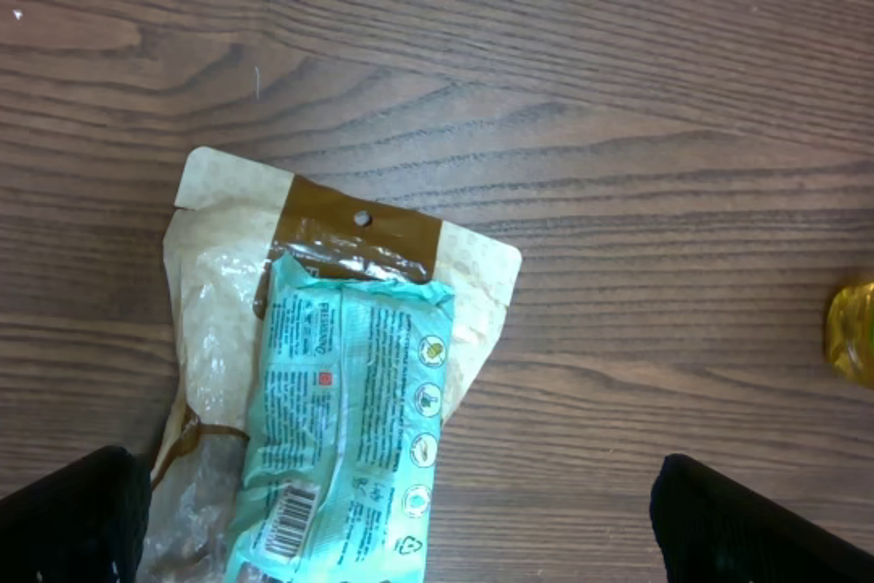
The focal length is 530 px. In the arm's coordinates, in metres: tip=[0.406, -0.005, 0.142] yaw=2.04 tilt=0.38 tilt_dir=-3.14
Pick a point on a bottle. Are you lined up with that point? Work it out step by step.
Bottle: pixel (868, 318)
Where the gripper would land: (340, 347)
Offset right in the image ≈ 0.270 m
Offset up in the image ≈ 0.003 m
Image right, in the arm's axes = (cos(yaw), sin(yaw)) = (cos(2.04), sin(2.04)) = (-0.452, 0.892)
Image up, in the arm's axes = (-sin(yaw), cos(yaw)) = (-0.892, -0.452)
Move = offset right × image right + offset up × image up = 0.270 × (-0.452, 0.892) + 0.003 × (-0.892, -0.452) = (-0.125, 0.239) m
Goal = tip + move = (0.406, -0.005) + (-0.125, 0.239) = (0.281, 0.234) m
Distance to move = √((-0.125)² + 0.239²) = 0.270 m
Lined up (within 0.02 m)? 0.270 ≥ 0.02, so no
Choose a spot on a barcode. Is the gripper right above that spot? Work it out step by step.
Barcode: pixel (288, 527)
Where the gripper would land: (340, 347)
Offset right in the image ≈ -0.020 m
Offset up in the image ≈ -0.065 m
Image right, in the arm's axes = (cos(yaw), sin(yaw)) = (cos(2.04), sin(2.04)) = (-0.452, 0.892)
Image up, in the arm's axes = (-sin(yaw), cos(yaw)) = (-0.892, -0.452)
Move = offset right × image right + offset up × image up = -0.020 × (-0.452, 0.892) + (-0.065) × (-0.892, -0.452) = (0.067, 0.012) m
Goal = tip + move = (0.406, -0.005) + (0.067, 0.012) = (0.473, 0.007) m
Distance to move = √(0.067² + 0.012²) = 0.068 m
Lined up (within 0.02 m)? 0.068 ≥ 0.02, so no
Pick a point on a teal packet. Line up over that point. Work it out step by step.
Teal packet: pixel (332, 515)
Where the gripper would land: (340, 347)
Offset right in the image ≈ -0.003 m
Offset up in the image ≈ -0.062 m
Image right, in the arm's axes = (cos(yaw), sin(yaw)) = (cos(2.04), sin(2.04)) = (-0.452, 0.892)
Image up, in the arm's axes = (-sin(yaw), cos(yaw)) = (-0.892, -0.452)
Move = offset right × image right + offset up × image up = -0.003 × (-0.452, 0.892) + (-0.062) × (-0.892, -0.452) = (0.057, 0.025) m
Goal = tip + move = (0.406, -0.005) + (0.057, 0.025) = (0.463, 0.020) m
Distance to move = √(0.057² + 0.025²) = 0.062 m
Lined up before the move (within 0.02 m)? 0.062 ≥ 0.02, so no
